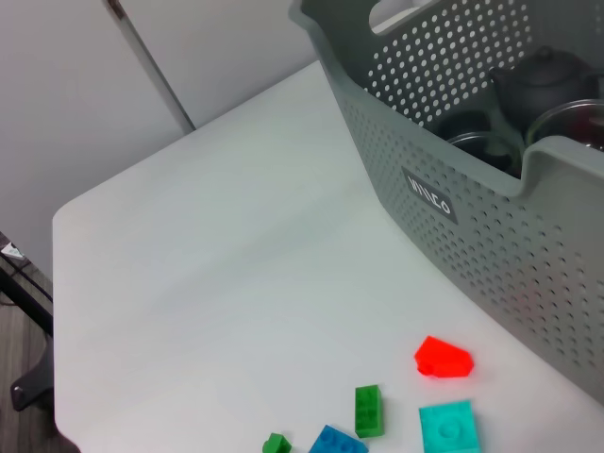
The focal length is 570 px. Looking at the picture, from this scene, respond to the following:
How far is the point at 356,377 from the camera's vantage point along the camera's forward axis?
40.0cm

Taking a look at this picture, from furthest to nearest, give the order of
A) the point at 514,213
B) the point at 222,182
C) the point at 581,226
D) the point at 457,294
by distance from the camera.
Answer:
the point at 222,182 → the point at 457,294 → the point at 514,213 → the point at 581,226

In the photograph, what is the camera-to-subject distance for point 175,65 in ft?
2.499

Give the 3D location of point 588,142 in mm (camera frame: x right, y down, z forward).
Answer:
(220, -68, 453)

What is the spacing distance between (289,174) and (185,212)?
128 millimetres

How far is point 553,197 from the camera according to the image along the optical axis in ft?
0.763

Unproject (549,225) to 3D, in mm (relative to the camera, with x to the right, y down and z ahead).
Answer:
(105, -2, 250)

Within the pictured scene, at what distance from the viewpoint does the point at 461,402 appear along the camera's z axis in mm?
345

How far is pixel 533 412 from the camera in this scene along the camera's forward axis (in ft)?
1.099

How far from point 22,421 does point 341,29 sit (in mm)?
1619

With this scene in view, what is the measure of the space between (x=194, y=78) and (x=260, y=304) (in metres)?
0.411

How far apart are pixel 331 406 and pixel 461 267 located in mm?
128

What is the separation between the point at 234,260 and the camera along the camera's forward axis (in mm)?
550

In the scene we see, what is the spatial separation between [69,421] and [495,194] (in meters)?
0.399

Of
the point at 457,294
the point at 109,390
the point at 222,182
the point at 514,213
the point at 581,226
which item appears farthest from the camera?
the point at 222,182

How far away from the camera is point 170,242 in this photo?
616 millimetres

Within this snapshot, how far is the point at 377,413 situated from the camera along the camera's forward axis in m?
0.359

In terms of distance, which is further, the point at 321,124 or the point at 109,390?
the point at 321,124

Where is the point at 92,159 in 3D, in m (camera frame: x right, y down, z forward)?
(-0.301, -0.099, 0.807)

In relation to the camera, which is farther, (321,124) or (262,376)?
(321,124)

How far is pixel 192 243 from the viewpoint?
59.9cm

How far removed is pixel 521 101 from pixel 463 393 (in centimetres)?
27.3

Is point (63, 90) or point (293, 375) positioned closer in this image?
point (293, 375)
